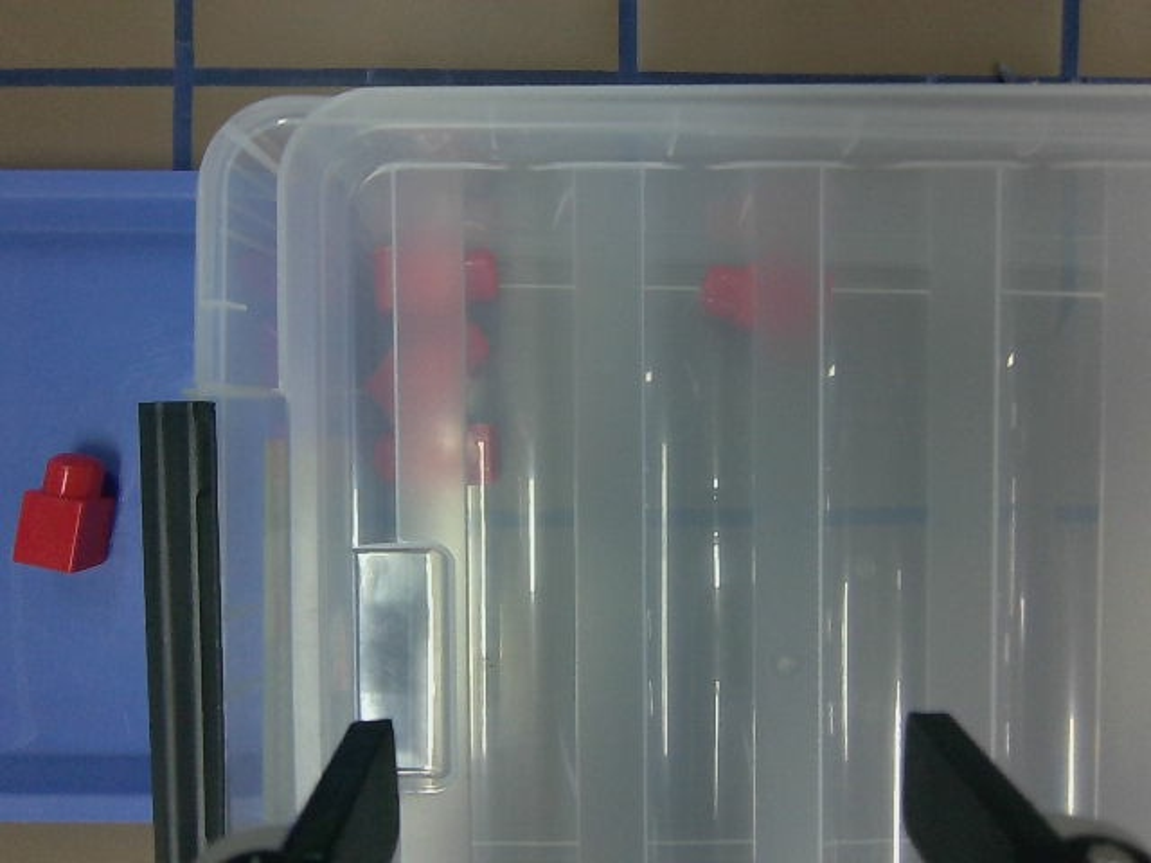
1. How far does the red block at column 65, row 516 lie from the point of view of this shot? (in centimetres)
41.9 cm
